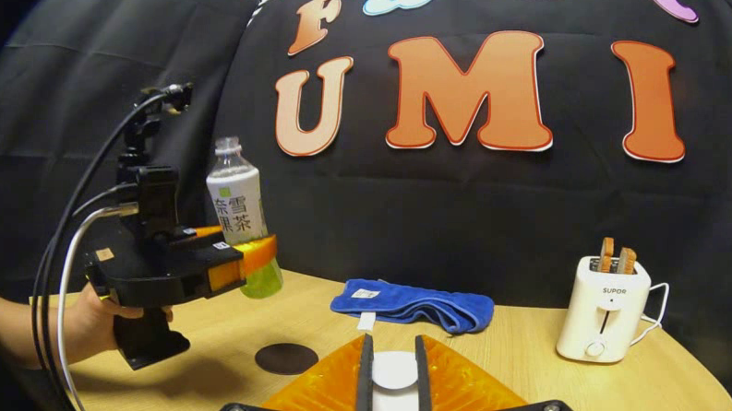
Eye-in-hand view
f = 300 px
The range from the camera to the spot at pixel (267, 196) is 85.1 centimeters.
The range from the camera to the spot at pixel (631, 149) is 35.7 centimeters.
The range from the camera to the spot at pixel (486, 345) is 40.9 centimeters.
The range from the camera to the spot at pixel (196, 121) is 92.5 centimeters.
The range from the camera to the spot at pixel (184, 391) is 25.0 centimeters.
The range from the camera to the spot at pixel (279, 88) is 83.2 centimeters.
